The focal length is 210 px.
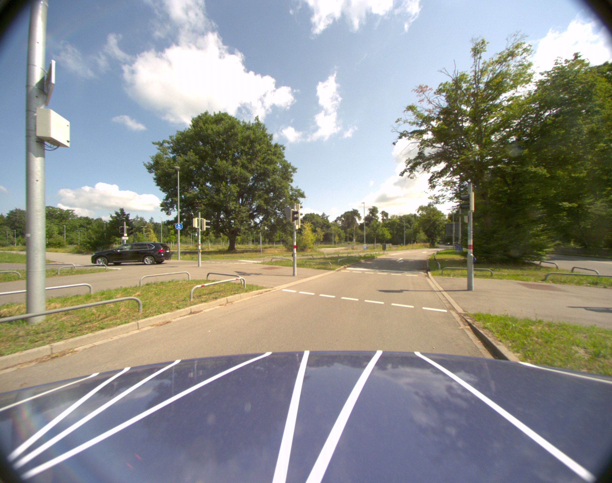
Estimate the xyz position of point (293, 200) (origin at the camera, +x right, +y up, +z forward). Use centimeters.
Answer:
(-196, 603, 3013)

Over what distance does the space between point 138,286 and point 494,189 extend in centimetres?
2112

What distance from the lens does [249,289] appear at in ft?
24.2

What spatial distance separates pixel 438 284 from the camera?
911cm

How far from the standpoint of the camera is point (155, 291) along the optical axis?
691 cm

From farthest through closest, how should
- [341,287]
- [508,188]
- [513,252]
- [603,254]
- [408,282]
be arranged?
1. [603,254]
2. [508,188]
3. [513,252]
4. [408,282]
5. [341,287]

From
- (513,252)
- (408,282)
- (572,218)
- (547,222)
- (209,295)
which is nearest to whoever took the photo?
(209,295)

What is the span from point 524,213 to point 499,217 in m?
1.36

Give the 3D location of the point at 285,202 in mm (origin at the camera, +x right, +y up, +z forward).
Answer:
(-3123, 5831, 30636)

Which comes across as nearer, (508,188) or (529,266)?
(529,266)

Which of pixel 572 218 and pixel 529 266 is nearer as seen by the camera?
pixel 529 266

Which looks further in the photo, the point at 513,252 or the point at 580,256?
the point at 580,256

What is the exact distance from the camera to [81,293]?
23.6 ft

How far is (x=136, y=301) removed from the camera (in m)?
5.80

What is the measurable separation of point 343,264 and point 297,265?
328 centimetres

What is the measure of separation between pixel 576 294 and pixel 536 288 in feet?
3.35

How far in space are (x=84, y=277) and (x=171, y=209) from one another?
23901 millimetres

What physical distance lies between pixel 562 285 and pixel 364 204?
30.7 metres

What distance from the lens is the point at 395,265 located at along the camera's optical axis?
54.2 ft

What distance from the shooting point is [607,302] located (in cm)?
622

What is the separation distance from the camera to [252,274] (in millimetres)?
11186

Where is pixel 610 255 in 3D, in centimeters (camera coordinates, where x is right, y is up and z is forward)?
(3192, -125, 2264)

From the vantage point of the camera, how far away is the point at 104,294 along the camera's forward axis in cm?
649
